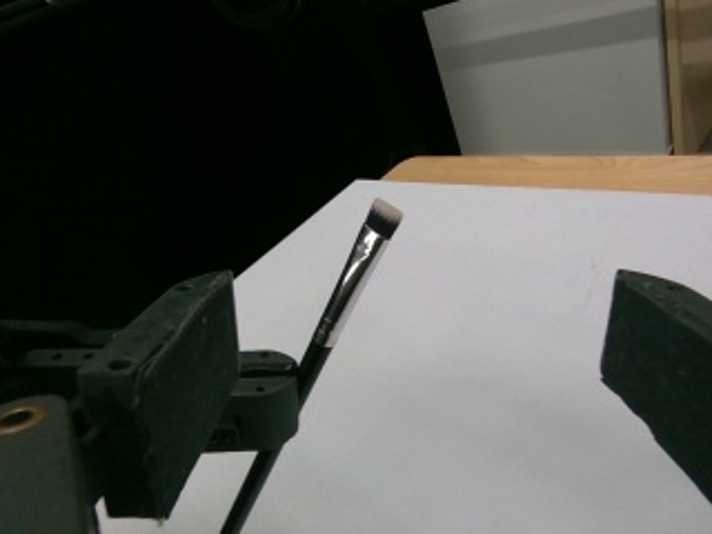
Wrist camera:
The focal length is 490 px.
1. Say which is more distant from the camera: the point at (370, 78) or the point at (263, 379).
the point at (370, 78)
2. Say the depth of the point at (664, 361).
~3.0 inches
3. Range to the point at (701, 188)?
~15.1 inches
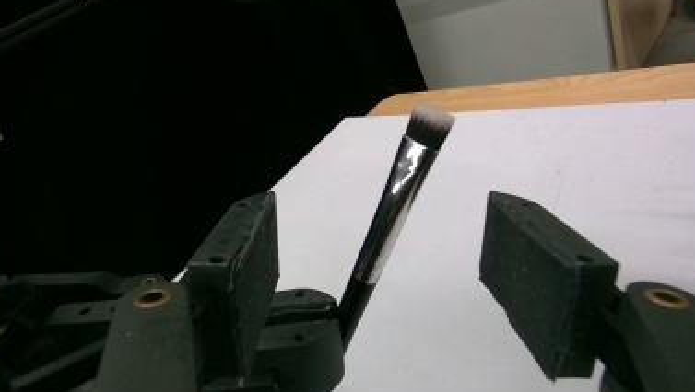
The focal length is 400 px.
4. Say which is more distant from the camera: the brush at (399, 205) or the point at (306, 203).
the point at (306, 203)
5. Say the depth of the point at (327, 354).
~4.4 inches
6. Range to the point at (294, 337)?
~4.3 inches
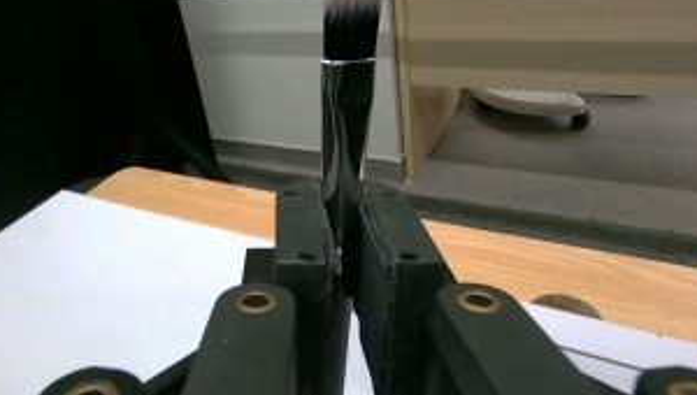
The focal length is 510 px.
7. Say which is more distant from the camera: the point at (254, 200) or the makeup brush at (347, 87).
the point at (254, 200)
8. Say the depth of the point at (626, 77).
~49.7 inches
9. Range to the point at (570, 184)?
~60.3 inches
